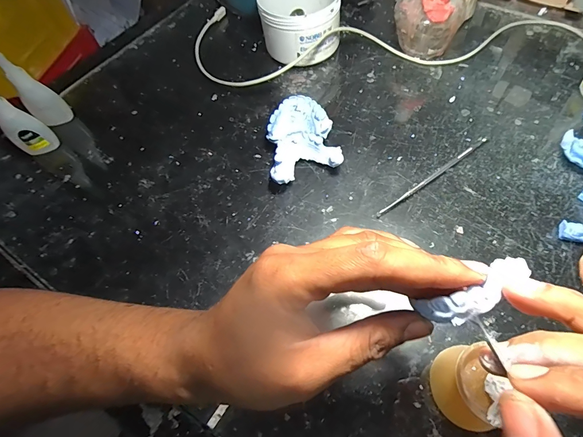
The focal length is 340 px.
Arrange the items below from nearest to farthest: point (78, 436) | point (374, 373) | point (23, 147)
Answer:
point (374, 373) < point (23, 147) < point (78, 436)

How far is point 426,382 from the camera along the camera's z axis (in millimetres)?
231

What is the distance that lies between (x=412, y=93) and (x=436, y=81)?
0.108 ft

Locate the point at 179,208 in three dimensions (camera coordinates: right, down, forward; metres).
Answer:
(-0.104, -0.010, 0.325)

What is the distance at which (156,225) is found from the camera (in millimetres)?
318

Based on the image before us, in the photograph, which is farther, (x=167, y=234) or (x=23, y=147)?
(x=23, y=147)

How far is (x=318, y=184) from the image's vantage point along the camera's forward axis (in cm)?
32.1

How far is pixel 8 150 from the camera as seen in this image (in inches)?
15.18

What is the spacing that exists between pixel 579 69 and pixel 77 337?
0.52 m

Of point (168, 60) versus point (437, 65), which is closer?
point (437, 65)

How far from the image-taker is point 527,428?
10.9cm

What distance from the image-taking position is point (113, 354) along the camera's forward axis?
0.645ft

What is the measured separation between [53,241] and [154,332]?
18.8 cm

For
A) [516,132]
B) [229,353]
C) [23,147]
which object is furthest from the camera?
[23,147]

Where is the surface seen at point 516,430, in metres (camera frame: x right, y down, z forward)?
(0.077, 0.073, 0.111)

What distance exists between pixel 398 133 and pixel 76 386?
0.33m

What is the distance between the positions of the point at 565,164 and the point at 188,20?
19.01 inches

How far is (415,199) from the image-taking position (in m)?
0.30

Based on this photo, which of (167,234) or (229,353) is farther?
(167,234)

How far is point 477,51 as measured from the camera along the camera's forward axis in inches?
15.05

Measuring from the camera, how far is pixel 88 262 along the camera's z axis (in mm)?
309

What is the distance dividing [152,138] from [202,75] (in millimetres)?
98

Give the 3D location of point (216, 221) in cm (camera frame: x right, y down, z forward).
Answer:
(-6.8, 0.3, 31.3)
